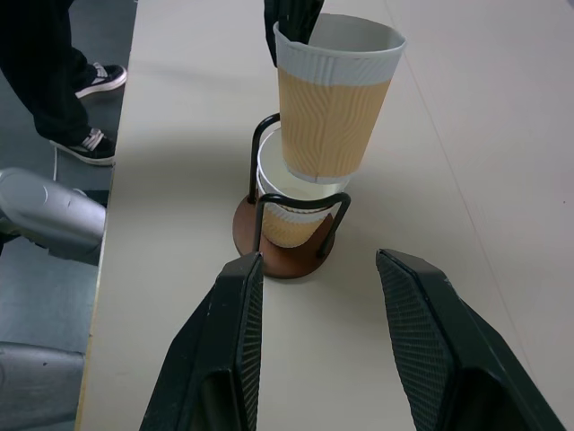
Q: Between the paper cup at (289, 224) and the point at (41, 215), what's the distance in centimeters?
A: It's about 33.8 cm.
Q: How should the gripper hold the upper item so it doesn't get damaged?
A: Grip it lightly by the side, since thin cup walls can crush or bend under too much pressure.
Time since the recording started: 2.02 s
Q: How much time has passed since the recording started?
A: 2.02 seconds have passed since the recording started.
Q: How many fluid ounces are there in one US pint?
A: 16 US fluid ounces
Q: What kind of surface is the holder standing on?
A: It is standing on a plain, pale, off-white tabletop.
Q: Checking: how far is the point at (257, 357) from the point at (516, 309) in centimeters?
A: Just about 37.4 cm.
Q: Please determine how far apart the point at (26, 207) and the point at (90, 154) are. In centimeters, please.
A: Roughly 89.0 cm in a straight line.
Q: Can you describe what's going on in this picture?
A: A paper cup with a tan ribbed band is held by a dark gripper above another cup, which sits in a holder with a round brown base and black wire loops. Two black ribbed gripper fingers reach in from the bottom of the view. Off to the left, a person's dark trousers and black and white shoes can be seen, along with some grey metallic equipment.
